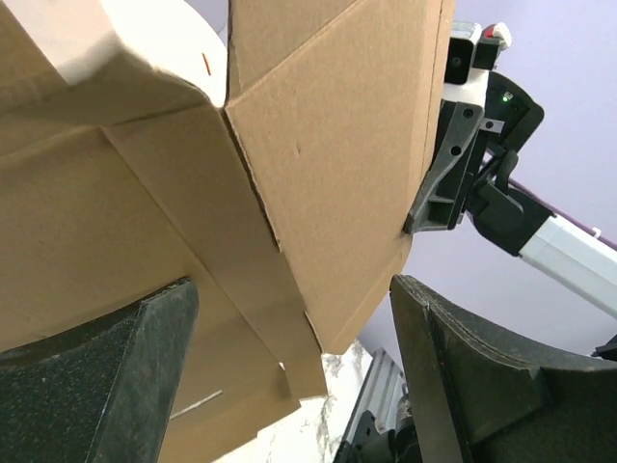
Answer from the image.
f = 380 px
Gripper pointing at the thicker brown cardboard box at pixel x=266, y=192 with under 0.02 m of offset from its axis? No
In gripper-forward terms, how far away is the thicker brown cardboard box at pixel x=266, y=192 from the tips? 0.008 m more.
